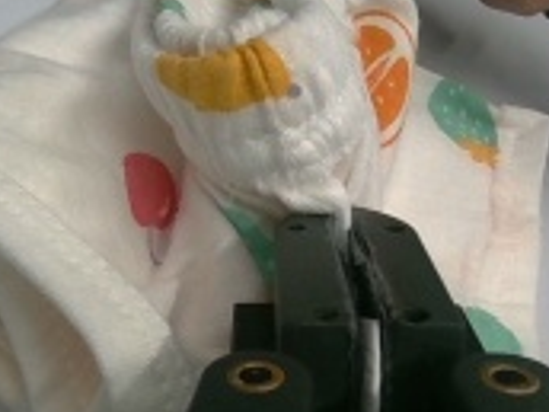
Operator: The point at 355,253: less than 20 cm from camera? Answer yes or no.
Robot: yes
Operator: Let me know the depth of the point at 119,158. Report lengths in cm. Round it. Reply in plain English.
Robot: Measured from the camera, the point at 119,158 is 10 cm away.
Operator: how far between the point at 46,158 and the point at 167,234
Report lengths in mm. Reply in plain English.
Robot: The real-world distance between the point at 46,158 and the point at 167,234 is approximately 22 mm.
